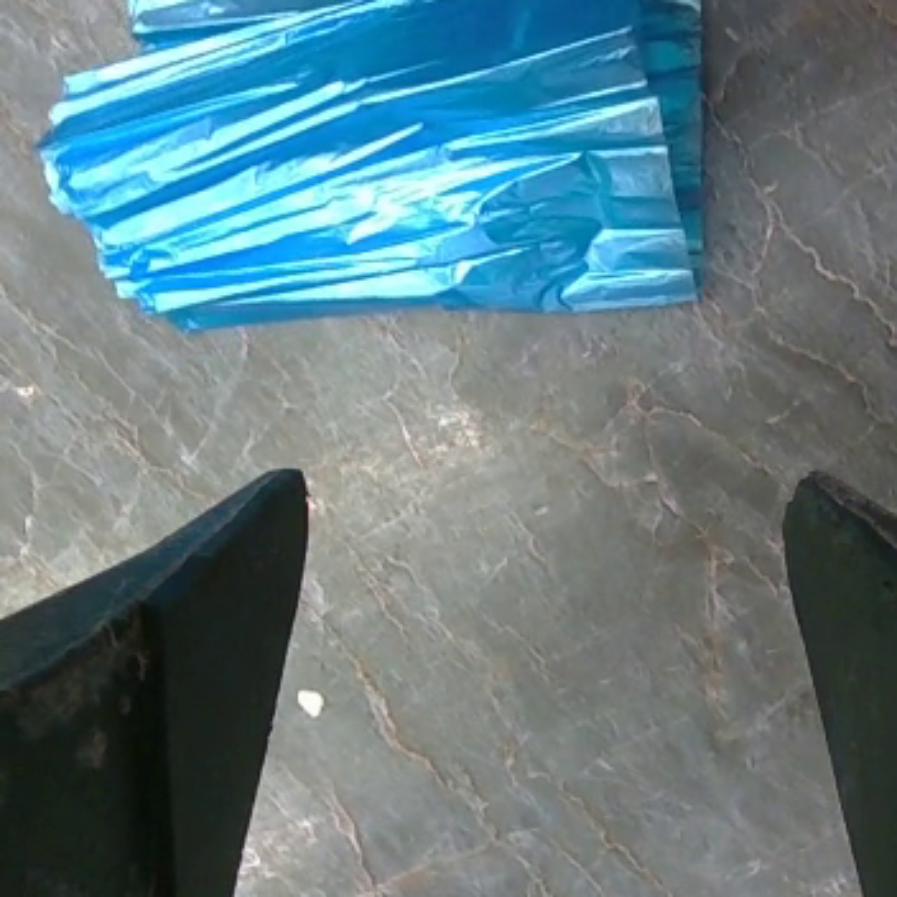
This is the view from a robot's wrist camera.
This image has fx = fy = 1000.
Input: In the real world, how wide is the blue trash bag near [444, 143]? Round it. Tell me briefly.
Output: Maybe 6 cm.
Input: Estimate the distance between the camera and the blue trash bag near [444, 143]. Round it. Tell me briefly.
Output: Roughly 18 cm from the viewpoint.
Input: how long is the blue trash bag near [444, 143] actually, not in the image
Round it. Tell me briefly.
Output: I make the blue trash bag near [444, 143] about 11 cm.
